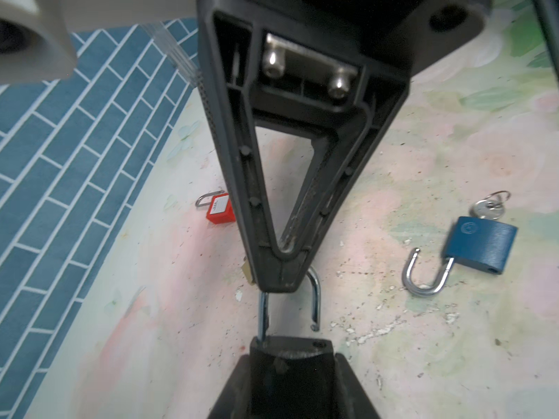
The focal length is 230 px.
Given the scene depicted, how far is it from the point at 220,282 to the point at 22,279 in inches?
16.23

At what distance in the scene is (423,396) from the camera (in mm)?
153

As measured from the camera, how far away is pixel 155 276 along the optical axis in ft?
1.284

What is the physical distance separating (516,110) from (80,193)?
0.715m

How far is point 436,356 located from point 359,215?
13.3 centimetres

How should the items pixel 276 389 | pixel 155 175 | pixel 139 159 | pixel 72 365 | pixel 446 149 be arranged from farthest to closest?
pixel 139 159 → pixel 155 175 → pixel 72 365 → pixel 446 149 → pixel 276 389

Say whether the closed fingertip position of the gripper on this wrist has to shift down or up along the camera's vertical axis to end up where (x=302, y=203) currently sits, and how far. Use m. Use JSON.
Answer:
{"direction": "up", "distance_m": 0.060}

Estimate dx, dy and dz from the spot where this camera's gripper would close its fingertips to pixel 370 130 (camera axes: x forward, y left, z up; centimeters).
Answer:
(-0.9, -2.7, 8.3)

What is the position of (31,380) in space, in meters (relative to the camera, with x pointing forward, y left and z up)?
(0.433, 0.461, -0.297)

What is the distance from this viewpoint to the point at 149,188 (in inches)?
22.42

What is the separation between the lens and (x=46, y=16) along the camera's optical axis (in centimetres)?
7.3

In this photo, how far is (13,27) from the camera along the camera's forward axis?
72 millimetres

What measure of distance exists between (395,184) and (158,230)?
1.368ft

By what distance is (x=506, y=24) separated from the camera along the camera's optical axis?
27.4 centimetres

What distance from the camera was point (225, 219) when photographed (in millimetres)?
354

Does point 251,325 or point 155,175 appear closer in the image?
point 251,325

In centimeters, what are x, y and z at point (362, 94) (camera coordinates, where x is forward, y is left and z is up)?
(7.4, -2.6, 3.3)

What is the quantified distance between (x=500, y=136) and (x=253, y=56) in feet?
0.859

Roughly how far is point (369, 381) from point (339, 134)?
182 millimetres

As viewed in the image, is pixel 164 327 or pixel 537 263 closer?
pixel 537 263

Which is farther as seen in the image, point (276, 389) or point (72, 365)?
point (72, 365)

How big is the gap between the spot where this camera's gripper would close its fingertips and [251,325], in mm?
180

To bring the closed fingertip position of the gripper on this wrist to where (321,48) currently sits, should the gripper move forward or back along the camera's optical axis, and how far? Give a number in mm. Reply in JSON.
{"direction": "back", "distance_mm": 23}

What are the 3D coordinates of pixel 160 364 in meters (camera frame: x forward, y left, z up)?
(0.296, 0.152, -0.187)

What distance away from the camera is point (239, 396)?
0.068 metres

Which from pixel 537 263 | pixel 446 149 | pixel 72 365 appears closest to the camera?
pixel 537 263

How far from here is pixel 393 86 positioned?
75 millimetres
